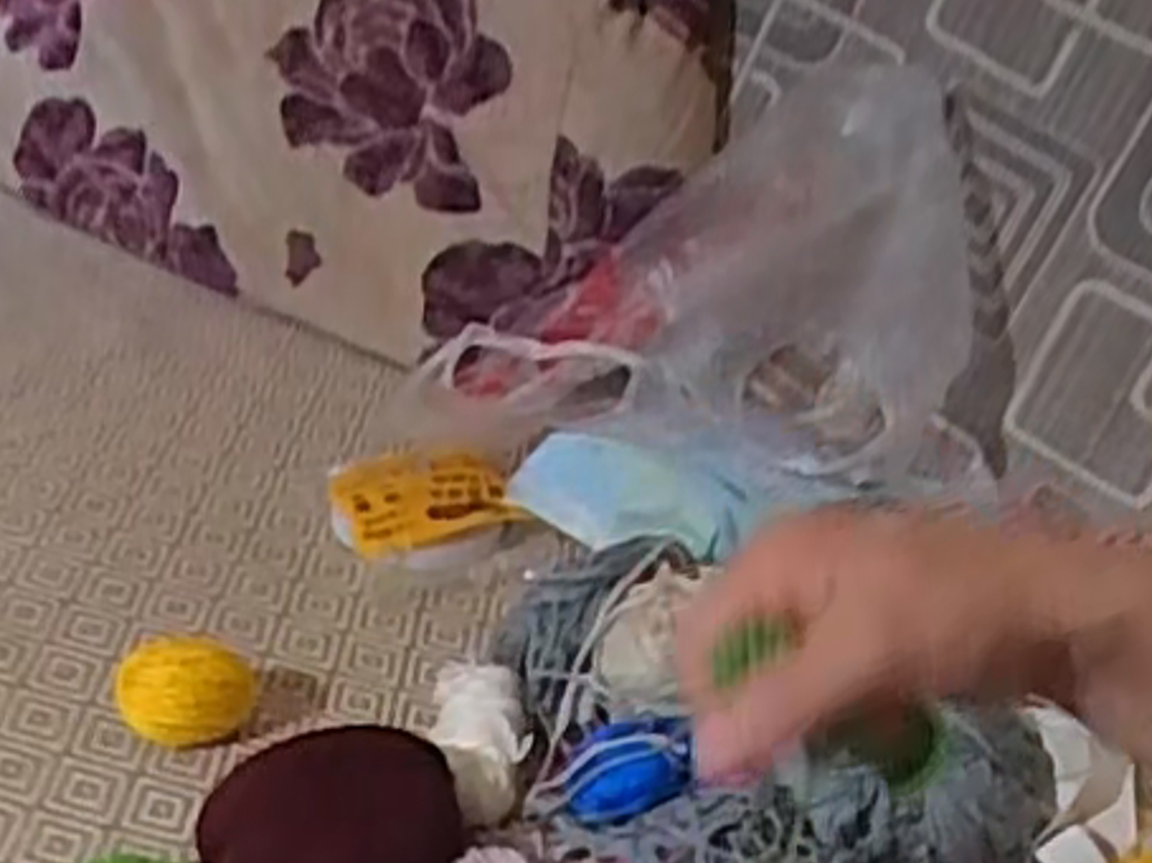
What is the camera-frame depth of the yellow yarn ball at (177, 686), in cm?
75.0
